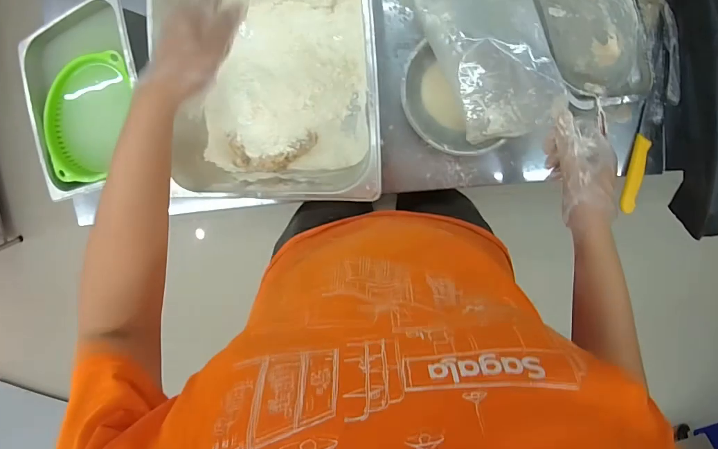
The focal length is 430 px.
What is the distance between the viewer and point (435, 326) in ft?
0.966

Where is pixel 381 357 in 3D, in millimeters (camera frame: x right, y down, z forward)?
(17, 85, 267)

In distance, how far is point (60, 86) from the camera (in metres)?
0.590

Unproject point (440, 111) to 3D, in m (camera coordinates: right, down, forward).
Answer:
(0.131, -0.174, 0.641)

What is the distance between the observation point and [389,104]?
680mm

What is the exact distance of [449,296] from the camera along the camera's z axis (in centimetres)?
34.6

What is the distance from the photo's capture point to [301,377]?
25.1cm

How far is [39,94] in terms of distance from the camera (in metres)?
0.592

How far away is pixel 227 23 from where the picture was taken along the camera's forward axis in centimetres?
39.5

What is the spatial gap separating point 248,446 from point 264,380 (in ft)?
0.161

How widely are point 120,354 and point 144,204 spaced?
14.5 centimetres

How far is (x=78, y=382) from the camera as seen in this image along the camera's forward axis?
0.980ft

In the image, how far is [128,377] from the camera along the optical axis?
0.299 m

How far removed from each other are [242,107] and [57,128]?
38.2 cm

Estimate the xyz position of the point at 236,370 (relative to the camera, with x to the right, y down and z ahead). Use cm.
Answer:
(-8.0, 10.0, 26.6)
